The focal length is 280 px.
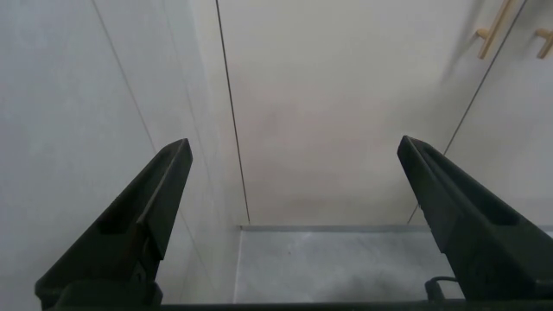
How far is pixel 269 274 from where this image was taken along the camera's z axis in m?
0.705

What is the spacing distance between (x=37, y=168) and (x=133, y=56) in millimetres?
106

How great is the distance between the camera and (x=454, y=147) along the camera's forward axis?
1.742 ft

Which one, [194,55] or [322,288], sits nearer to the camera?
[194,55]

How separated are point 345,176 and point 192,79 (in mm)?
373

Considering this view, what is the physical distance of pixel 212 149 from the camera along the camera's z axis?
1.511ft

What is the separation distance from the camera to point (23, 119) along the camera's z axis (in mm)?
123

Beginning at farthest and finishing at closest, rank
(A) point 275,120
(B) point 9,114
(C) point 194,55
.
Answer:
(A) point 275,120, (C) point 194,55, (B) point 9,114

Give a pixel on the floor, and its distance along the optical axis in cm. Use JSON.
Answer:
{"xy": [328, 268], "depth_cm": 72.5}

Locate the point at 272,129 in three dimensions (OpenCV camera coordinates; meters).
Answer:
(-0.005, -0.052, 0.493)

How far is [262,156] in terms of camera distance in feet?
1.776

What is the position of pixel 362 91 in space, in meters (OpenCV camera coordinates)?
(0.137, -0.107, 0.443)

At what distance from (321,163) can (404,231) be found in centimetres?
41.6

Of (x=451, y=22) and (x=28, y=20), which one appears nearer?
(x=28, y=20)

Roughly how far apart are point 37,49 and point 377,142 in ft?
1.630

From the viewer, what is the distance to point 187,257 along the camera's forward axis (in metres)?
0.345

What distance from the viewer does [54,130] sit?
0.137m

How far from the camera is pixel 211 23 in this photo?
36.3 cm
